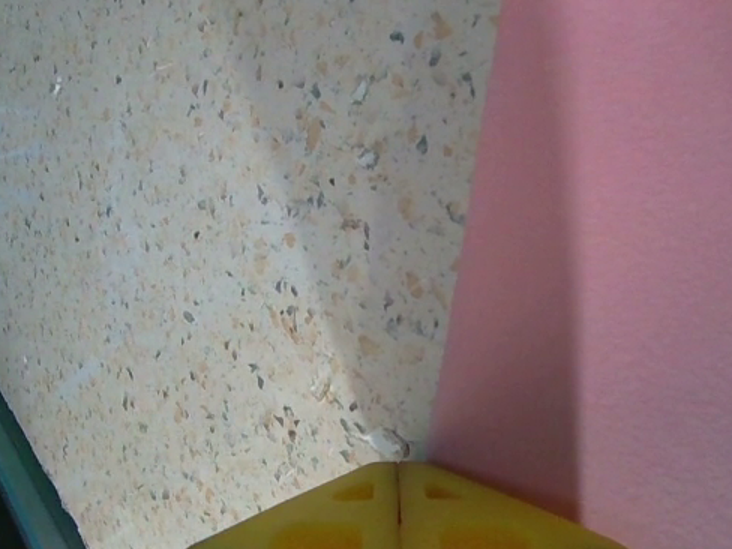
The distance from the camera to the point at (321, 548) is 2.9 in.
The distance from the camera to the point at (77, 164) is 7.0 in.
The distance from the camera to the point at (99, 428) is 7.3 in.
The distance from the camera to the point at (447, 135) is 3.3 in.
